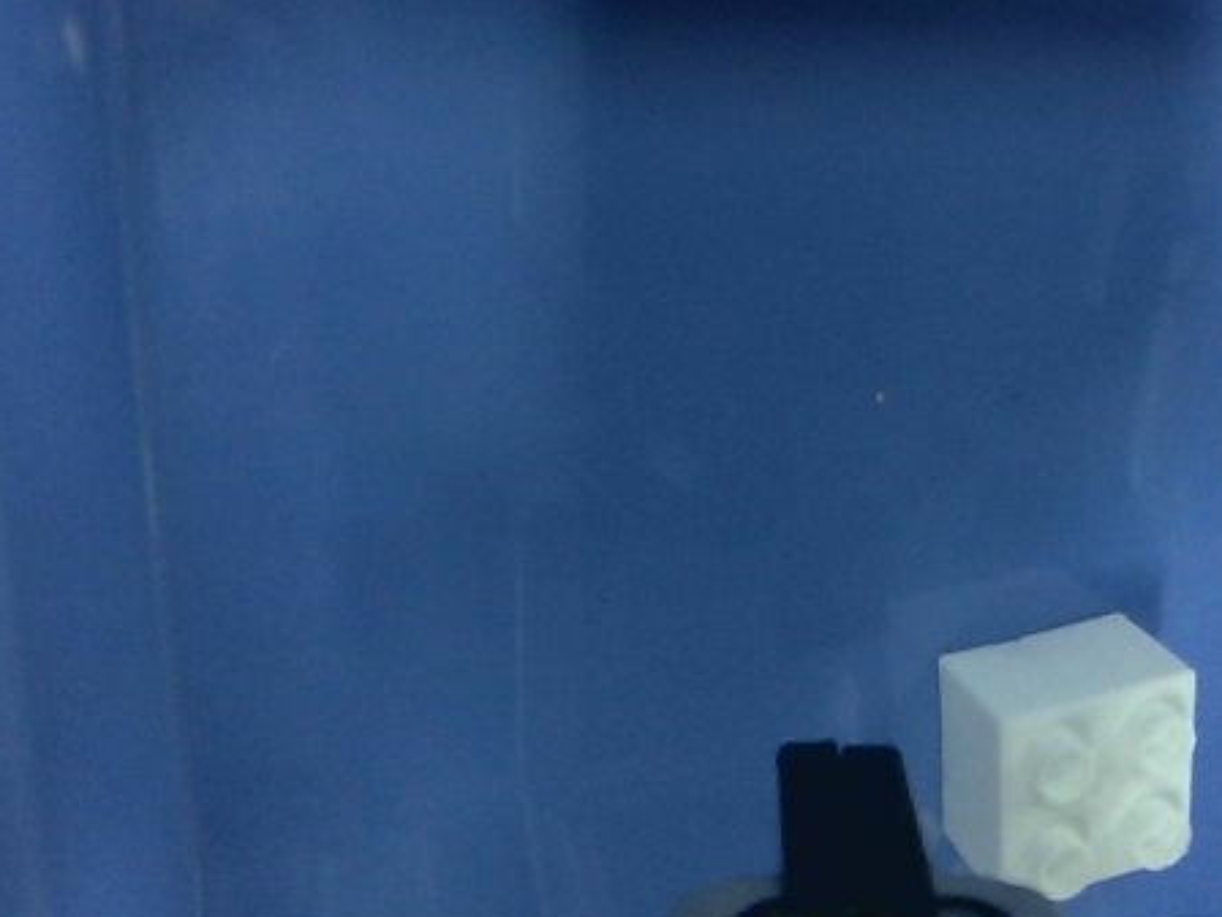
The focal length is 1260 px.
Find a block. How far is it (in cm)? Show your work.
Location: (1068, 722)
Opposite edges: (1065, 628), (1072, 894)
Apparent span = sqrt((1072 - 1065)^2 + (894 - 628)^2) = 266 px
Real span ≈ 3.8 cm
Depth = focal length * real span / apparent span = 1260 * 3.8 / 266 = 18.0 cm
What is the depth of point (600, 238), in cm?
15.9
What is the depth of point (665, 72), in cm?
15.6
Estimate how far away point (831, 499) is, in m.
0.179
